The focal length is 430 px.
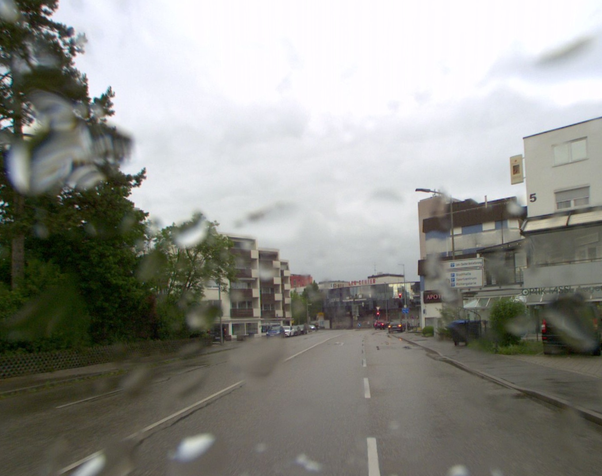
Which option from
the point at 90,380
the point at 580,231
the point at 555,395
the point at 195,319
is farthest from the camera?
the point at 195,319

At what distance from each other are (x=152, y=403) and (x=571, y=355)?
47.3 feet

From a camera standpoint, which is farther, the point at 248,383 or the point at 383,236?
the point at 383,236

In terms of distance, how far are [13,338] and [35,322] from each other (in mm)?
1037

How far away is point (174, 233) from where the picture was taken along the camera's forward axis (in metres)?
28.2

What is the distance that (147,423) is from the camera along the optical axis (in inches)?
258

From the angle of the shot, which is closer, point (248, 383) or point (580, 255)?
point (248, 383)

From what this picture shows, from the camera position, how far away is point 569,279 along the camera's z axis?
23.9 metres

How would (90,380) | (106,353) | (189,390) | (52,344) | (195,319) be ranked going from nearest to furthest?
(189,390)
(90,380)
(52,344)
(106,353)
(195,319)

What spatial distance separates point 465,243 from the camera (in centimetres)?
5382

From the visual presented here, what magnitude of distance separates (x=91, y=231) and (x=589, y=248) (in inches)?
1080

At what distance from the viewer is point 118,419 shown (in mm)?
7077

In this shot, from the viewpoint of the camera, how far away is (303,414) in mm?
6736

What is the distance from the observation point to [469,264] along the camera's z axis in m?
22.3

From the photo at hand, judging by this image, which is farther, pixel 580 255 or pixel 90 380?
pixel 580 255

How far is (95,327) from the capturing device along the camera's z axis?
23610 mm

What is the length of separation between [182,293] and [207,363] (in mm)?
12017

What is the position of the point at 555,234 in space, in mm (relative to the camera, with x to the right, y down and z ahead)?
(16253, -199, 26871)

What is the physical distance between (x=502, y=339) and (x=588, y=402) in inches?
474

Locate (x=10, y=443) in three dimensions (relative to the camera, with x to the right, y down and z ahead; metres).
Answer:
(-4.16, 2.90, 5.99)

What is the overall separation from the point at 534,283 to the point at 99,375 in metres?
23.7

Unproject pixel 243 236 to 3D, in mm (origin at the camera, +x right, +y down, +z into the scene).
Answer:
(-8008, 102, 62480)

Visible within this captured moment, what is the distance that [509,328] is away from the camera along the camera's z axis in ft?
56.3
